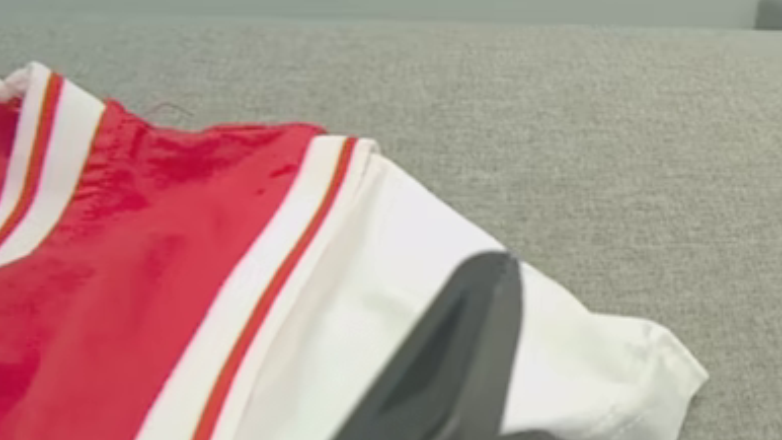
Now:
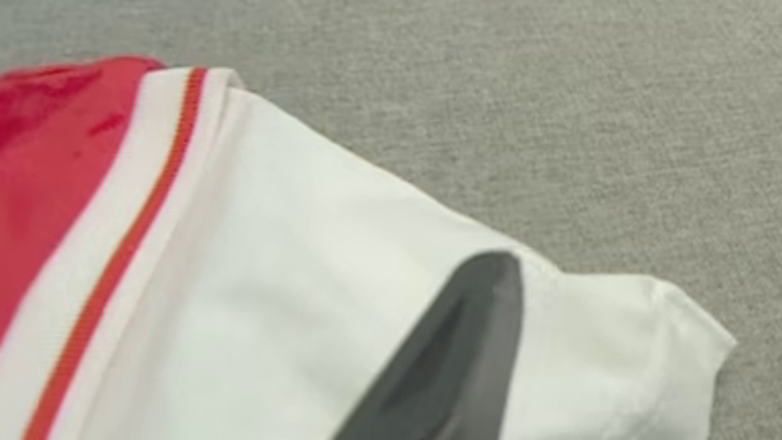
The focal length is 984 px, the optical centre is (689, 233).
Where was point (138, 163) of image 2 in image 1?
[302, 201]
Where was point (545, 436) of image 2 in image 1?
[556, 419]
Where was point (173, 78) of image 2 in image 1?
[332, 142]
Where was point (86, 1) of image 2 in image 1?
[260, 66]
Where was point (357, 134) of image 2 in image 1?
[454, 193]
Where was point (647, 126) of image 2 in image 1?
[674, 209]
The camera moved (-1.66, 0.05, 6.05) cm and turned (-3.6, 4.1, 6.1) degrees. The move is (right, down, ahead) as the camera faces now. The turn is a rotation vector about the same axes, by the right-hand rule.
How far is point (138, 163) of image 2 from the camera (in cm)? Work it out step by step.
Same point in image 1: (302, 201)
Lens distortion: small
Without the rotation = (302, 201) rotated by (3.6, -4.1, -6.1) degrees = (212, 184)
Disparity in x = 212 - 138 = 74 px
Pixels from centre = 212 - 689 = -477 px
Depth = (focal length × move right - pixels from centre × move ahead) / disparity = (984 × (-1.66) - (-477) × 6.05) / 74 = (-1633.44 - (-2885.85)) / 74 = 1252.41 / 74 = 16.9 cm
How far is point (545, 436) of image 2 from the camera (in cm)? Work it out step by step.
Same point in image 1: (556, 419)
Lens distortion: small
Without the rotation = (556, 419) rotated by (3.6, -4.1, -6.1) degrees = (503, 374)
Disparity in y = 374 - 436 = -62 px
Pixels from centre = 374 - 233 = 141 px
Depth = (focal length × move down - pixels from centre × move ahead) / disparity = (984 × 0.05 - 141 × 6.05) / (-62) = (49.2 - 853.05) / (-62) = -803.85 / (-62) = 13.0 cm
